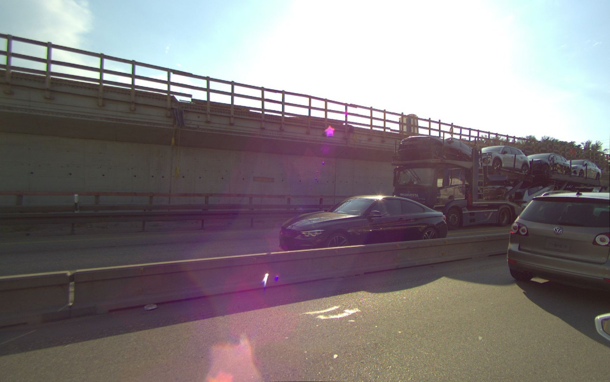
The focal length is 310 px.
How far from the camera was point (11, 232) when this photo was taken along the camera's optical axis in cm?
974

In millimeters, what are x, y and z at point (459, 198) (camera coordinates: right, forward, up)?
(6515, 13397, -227)

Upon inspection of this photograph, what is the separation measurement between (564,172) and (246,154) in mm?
19282

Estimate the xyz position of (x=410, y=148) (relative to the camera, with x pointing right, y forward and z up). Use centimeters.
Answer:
(444, 1352, 185)

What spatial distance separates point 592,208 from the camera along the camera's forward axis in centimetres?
418

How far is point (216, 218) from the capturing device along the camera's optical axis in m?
14.0

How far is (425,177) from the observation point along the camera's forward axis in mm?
15376

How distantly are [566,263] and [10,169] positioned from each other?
55.3 ft

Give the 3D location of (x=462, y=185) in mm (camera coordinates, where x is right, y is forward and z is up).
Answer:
(6682, 13485, 327)

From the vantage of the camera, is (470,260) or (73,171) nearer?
(470,260)

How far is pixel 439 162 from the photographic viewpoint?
42.7 feet

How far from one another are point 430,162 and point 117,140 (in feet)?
44.2

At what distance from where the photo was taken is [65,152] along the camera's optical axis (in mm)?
12824

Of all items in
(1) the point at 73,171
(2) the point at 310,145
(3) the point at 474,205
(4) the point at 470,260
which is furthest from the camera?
(2) the point at 310,145

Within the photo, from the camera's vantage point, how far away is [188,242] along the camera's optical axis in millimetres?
8511

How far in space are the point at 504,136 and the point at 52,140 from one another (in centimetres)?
3119

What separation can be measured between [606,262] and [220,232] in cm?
936

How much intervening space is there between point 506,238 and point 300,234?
3.88 metres

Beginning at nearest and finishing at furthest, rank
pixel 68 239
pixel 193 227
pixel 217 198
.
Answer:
pixel 68 239
pixel 193 227
pixel 217 198

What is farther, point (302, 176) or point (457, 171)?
point (302, 176)

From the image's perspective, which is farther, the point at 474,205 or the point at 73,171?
the point at 474,205

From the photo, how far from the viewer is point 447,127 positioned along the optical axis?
2341cm

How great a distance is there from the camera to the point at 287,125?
1671cm
